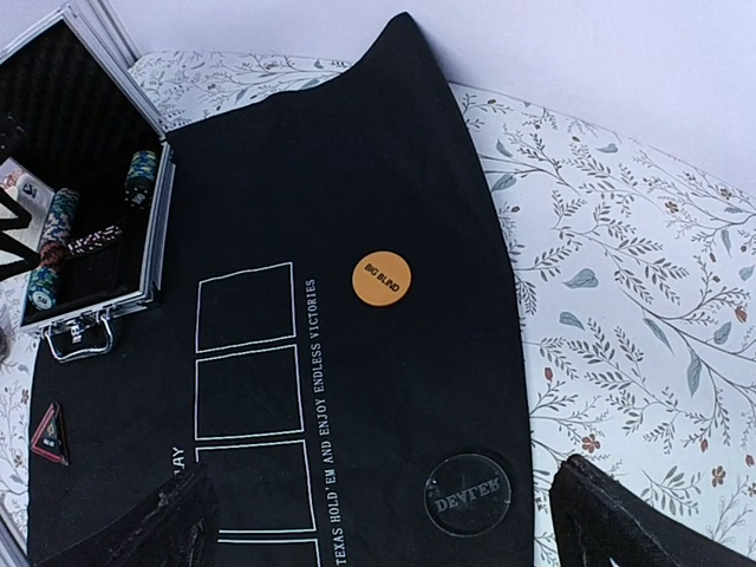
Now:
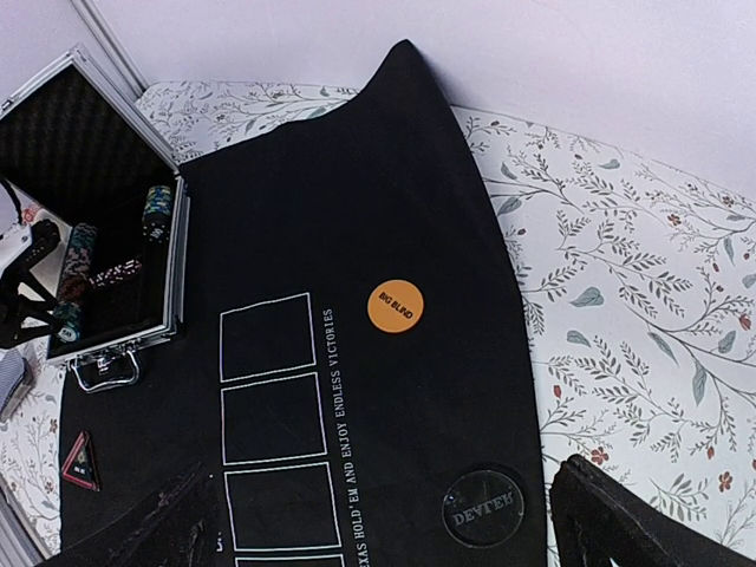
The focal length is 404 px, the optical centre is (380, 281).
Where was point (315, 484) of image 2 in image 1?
[291, 463]
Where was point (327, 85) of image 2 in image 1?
[322, 58]
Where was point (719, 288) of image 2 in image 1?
[716, 279]
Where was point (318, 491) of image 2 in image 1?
[293, 471]
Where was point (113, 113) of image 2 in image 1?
[102, 73]
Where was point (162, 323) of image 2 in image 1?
[138, 289]
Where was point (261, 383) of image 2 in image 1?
[238, 354]
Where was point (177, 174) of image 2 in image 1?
[163, 139]
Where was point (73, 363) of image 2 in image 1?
[47, 330]
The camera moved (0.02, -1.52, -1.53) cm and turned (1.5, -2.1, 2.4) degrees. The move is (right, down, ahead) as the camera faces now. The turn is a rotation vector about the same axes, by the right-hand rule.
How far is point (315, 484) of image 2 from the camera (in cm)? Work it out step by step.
Match in image 1: (291, 463)
Lens distortion: too large to triangulate
Estimated depth: about 28.9 cm
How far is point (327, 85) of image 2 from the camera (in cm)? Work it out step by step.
Match in image 1: (322, 58)
Lens distortion: too large to triangulate
Estimated depth: about 51.8 cm
